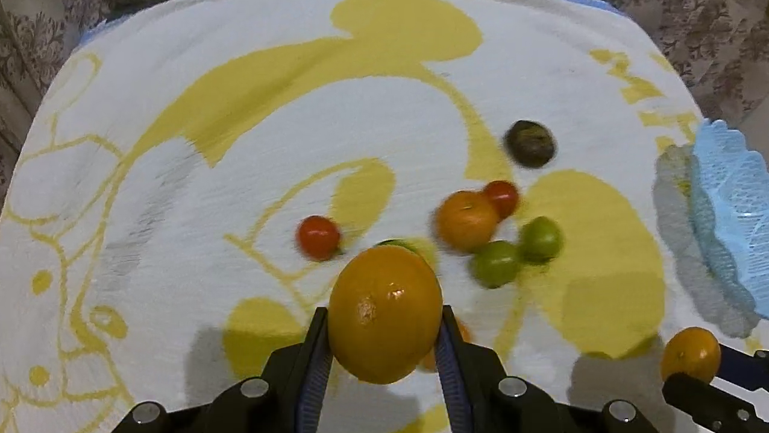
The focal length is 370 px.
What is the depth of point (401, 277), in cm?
10.6
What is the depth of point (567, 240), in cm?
25.0
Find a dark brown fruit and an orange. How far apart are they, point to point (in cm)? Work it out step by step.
Dark brown fruit: at (529, 141), depth ≈ 26.1 cm
Orange: at (385, 297), depth ≈ 10.3 cm
Difference across the image ≈ 13.8 cm
Depth difference = 26.1 - 10.3 = 15.8 cm
Straight-line distance = sqrt(difference across the image^2 + depth difference^2) = sqrt(13.8^2 + 15.8^2) = 21.0 cm
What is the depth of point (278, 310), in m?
0.212
